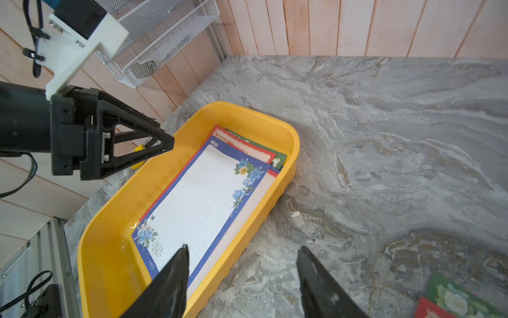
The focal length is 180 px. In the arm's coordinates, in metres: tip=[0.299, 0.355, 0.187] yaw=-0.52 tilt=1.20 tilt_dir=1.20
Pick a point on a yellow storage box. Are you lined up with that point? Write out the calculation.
Yellow storage box: at (113, 273)
Spot straight below the gripper: (295, 291)
Offset right in the picture: about -0.278 m
Offset up in the picture: about 0.027 m
Picture right, in the arm's axes = (cos(yaw), sin(yaw)) = (cos(-0.52), sin(-0.52)) = (0.868, -0.497)
Picture up, in the arm's axes = (-sin(yaw), cos(yaw)) = (0.497, 0.868)
Move = offset right * picture right + offset up * picture up = -0.278 * (0.868, -0.497) + 0.027 * (0.497, 0.868) = (-0.228, 0.162) m
Goal = tip + move = (0.299, 0.355) + (-0.228, 0.162) = (0.071, 0.517) m
Distance to move = sqrt((-0.228)^2 + 0.162^2) = 0.280 m
Lined up (within 0.02 m)? 0.280 >= 0.02, so no
